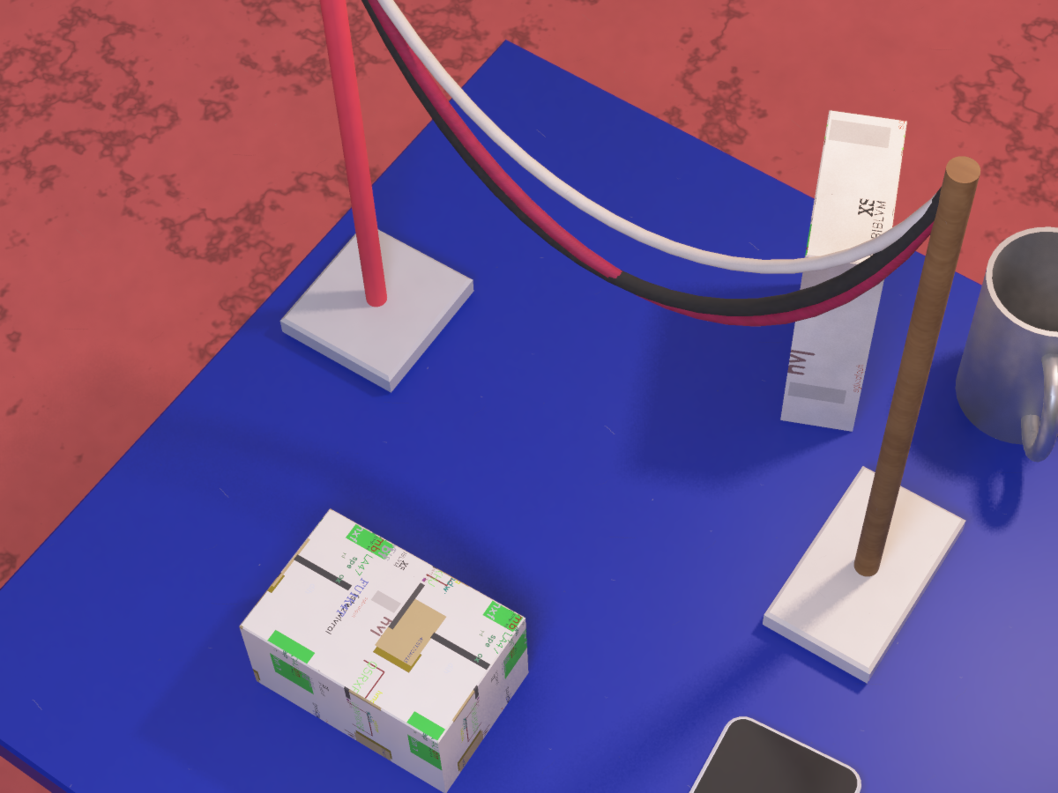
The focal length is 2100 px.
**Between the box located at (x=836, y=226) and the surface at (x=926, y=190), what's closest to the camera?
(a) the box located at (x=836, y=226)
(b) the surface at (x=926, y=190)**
a

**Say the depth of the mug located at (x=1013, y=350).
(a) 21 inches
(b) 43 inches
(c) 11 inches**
b

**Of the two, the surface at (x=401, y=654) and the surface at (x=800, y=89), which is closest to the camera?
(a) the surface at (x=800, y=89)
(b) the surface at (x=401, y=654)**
b

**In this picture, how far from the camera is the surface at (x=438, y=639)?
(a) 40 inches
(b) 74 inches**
a

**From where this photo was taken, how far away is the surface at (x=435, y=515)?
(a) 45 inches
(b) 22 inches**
a

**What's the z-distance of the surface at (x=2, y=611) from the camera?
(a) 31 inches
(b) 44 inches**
b

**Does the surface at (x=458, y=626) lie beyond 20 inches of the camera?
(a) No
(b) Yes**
b

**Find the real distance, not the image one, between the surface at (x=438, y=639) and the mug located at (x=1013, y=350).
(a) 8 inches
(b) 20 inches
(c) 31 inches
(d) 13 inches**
d

